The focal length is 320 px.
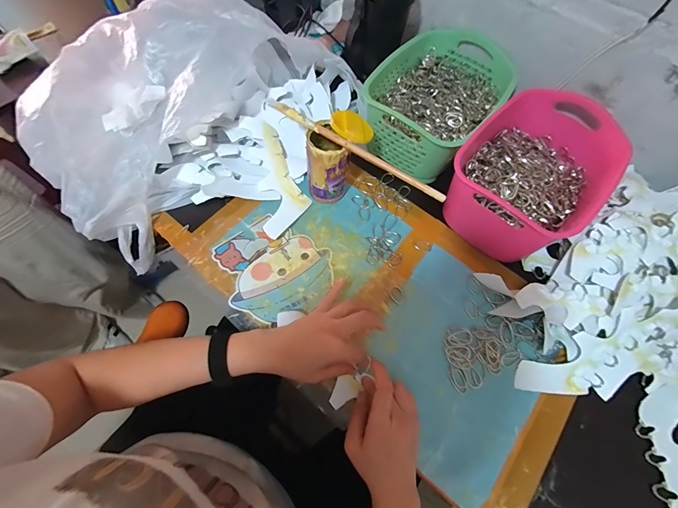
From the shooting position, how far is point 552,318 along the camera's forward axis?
0.430 m

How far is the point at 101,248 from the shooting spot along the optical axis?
31.24 inches

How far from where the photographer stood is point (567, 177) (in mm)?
522

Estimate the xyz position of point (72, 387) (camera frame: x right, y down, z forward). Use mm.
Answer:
(-270, 135, 329)

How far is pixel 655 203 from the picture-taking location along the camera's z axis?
1.507 ft

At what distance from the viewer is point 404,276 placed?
0.493m

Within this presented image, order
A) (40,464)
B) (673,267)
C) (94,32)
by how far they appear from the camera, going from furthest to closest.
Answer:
1. (94,32)
2. (673,267)
3. (40,464)

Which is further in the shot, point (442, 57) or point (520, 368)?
point (442, 57)

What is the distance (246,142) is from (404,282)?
1.183 ft

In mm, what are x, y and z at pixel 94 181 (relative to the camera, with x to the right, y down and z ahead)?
(-338, -100, 447)

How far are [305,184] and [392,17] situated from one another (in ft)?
1.036

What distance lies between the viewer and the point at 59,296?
0.790m

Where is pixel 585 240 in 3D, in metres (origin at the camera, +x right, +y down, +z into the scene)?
(0.343, -0.019, 0.443)

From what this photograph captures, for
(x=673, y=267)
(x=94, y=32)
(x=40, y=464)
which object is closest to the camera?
(x=40, y=464)

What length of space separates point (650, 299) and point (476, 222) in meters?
0.236

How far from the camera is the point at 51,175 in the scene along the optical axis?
45.2cm

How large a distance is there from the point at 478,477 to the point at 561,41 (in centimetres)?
63.5

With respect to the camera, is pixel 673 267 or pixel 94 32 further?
pixel 94 32

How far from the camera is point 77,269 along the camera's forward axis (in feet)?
2.460

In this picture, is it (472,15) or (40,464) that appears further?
(472,15)

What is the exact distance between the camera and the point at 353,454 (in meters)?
0.356

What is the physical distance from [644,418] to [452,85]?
58.6 centimetres

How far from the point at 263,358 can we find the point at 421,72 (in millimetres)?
560
